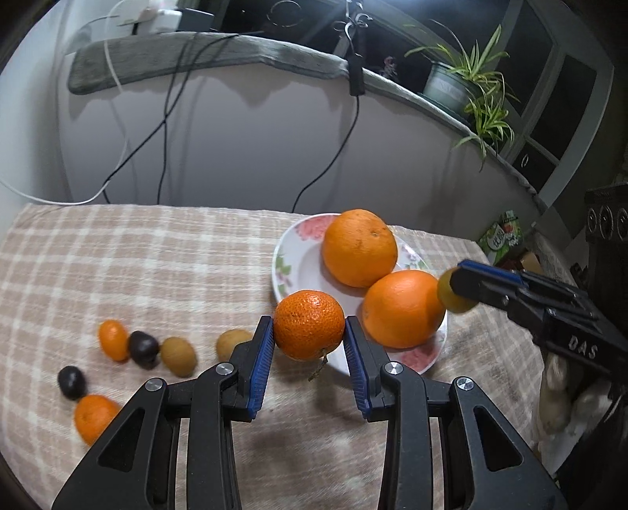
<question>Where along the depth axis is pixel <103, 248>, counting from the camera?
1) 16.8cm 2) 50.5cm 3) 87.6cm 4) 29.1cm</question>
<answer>1</answer>
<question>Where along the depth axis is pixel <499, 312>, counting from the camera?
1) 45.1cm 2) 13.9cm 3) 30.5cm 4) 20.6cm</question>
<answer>3</answer>
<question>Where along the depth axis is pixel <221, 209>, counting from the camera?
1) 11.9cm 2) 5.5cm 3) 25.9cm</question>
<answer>3</answer>
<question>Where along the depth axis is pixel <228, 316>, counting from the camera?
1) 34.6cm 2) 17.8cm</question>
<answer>2</answer>
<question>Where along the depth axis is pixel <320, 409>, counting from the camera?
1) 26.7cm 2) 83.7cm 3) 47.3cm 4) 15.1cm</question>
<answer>4</answer>
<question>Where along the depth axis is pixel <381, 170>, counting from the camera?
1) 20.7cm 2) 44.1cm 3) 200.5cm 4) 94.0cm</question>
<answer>2</answer>
